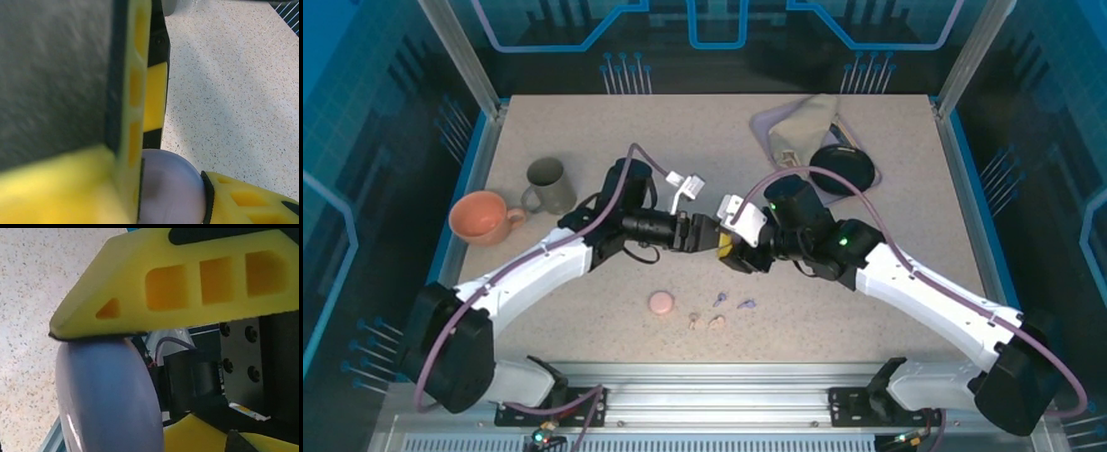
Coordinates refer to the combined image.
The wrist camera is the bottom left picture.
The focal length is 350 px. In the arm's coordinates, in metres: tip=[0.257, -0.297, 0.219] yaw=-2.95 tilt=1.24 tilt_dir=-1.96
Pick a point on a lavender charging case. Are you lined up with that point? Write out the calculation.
Lavender charging case: pixel (108, 439)
Where the gripper would land if it went straight down: (113, 449)
Offset right in the image ≈ -0.016 m
Offset up in the image ≈ 0.000 m
Image right, in the arm's axes = (cos(yaw), sin(yaw)) = (cos(-2.95), sin(-2.95)) = (-0.982, -0.190)
Image up, in the arm's axes = (-sin(yaw), cos(yaw)) = (0.190, -0.982)
Move = offset right · image right + offset up · image up = -0.016 · (-0.982, -0.190) + 0.000 · (0.190, -0.982) = (0.016, 0.003) m
Target = tip + move = (0.257, -0.297) + (0.016, 0.003) = (0.273, -0.294) m
Length of the move = √(0.016² + 0.003²) = 0.016 m
Lined up (within 0.02 m)? 0.016 < 0.02, so yes
